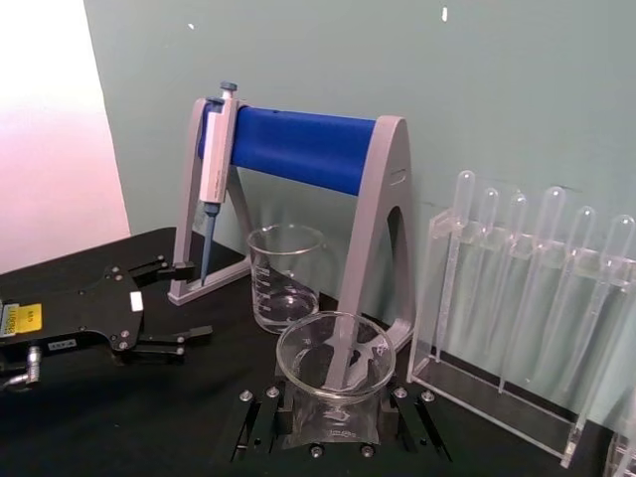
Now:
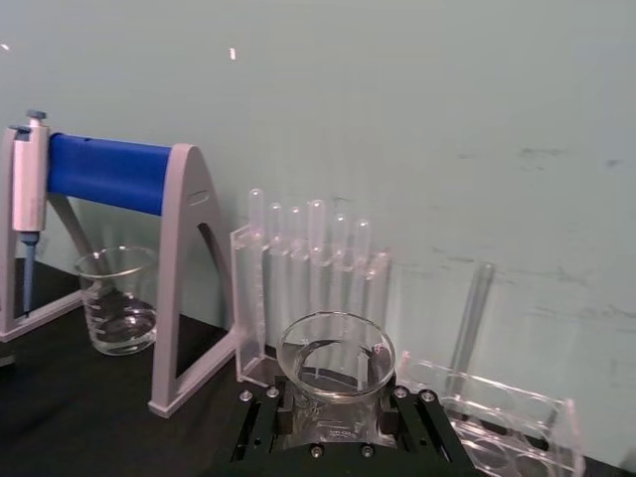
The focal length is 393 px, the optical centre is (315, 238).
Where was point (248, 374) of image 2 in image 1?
[418, 375]
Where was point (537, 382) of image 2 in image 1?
out of view
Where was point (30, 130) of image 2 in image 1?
[223, 102]
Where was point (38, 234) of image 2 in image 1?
[219, 205]
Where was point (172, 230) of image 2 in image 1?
[370, 210]
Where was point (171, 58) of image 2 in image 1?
[366, 24]
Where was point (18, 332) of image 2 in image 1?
[188, 297]
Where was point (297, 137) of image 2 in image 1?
[518, 112]
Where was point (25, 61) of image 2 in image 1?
[209, 38]
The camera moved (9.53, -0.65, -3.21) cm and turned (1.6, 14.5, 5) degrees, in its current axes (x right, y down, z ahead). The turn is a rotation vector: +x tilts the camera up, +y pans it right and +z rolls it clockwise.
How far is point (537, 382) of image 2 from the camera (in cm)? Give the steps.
Same point in image 1: out of view, so can't triangulate
Depth by eye ≈ 37.4 cm
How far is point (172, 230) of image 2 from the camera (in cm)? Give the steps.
Same point in image 1: (370, 210)
Lens distortion: small
With the camera's turn undone = (370, 210) rotated by (-1.6, -14.5, -5) degrees = (268, 221)
Disparity in x = 268 − 172 = 96 px
Pixels from centre = 268 − 315 = -47 px
Depth = (focal length × move right − pixels from centre × move ahead) / disparity = (393 × 9.53 − (-47) × (-3.21)) / 96 = (3745.29 − 150.87) / 96 = 3594.42 / 96 = 37.4 cm
